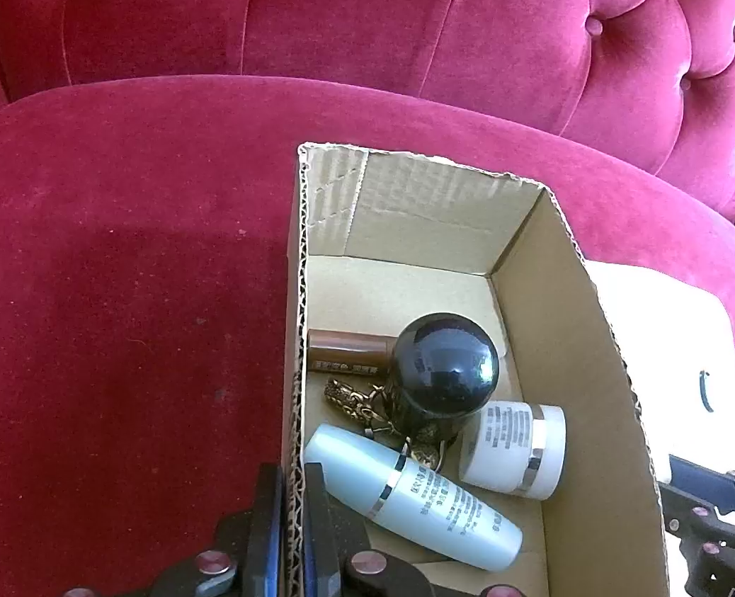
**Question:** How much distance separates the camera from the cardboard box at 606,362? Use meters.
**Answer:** 0.143 m or so.

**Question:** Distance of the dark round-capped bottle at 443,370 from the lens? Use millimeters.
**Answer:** About 132 mm.

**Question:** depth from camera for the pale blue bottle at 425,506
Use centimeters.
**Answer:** It's 13.0 cm away.

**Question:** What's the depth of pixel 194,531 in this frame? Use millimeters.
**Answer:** It's about 124 mm away.

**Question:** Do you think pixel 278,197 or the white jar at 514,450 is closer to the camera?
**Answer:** I'd say the white jar at 514,450.

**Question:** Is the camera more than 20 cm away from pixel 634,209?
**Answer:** Yes.

